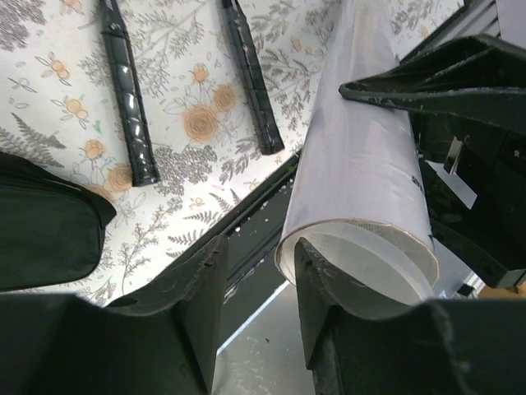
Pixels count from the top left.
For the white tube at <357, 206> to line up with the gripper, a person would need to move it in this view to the left.
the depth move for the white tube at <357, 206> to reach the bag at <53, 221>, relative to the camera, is farther
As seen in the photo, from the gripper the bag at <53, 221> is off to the left.
